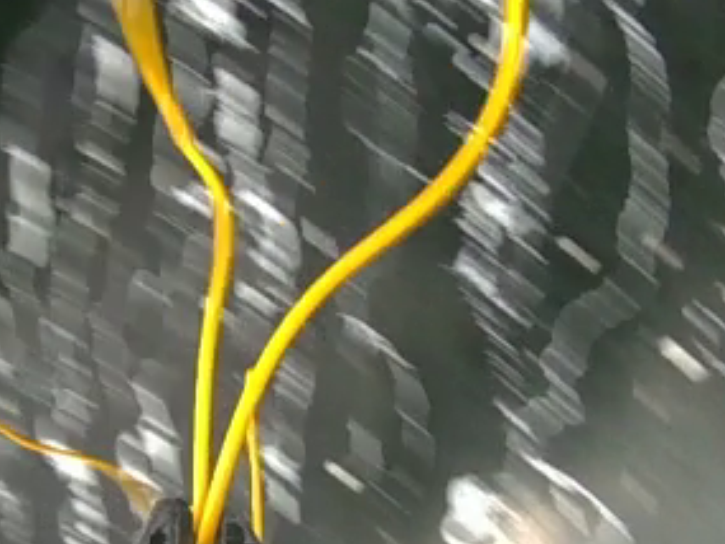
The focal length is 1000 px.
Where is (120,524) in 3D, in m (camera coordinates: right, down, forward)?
(-0.115, 0.120, 0.457)

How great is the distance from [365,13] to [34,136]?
0.601 feet

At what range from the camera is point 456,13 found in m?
0.375

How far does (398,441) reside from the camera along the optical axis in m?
0.387

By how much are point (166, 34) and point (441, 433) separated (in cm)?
20.8

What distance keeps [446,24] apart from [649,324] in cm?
12.8

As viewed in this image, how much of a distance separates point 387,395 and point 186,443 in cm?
10.4

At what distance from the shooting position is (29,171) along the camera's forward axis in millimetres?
481

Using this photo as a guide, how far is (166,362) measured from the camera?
1.446 ft

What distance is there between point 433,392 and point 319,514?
0.073m

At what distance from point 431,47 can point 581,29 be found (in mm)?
53

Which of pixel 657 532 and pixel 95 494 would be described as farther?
pixel 95 494

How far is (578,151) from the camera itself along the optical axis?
0.355 m

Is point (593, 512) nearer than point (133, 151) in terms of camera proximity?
Yes

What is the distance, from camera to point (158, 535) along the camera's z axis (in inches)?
4.82

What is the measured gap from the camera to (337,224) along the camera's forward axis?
399mm

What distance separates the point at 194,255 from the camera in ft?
1.419

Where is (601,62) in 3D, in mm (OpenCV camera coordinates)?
(76, -67, 351)

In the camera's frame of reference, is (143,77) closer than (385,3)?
No

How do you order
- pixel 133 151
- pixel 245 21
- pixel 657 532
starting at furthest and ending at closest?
pixel 133 151
pixel 245 21
pixel 657 532

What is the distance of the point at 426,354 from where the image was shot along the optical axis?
15.00 inches

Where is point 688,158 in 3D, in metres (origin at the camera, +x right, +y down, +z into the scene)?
(0.101, -0.034, 0.339)

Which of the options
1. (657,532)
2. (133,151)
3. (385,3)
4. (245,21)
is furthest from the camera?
(133,151)
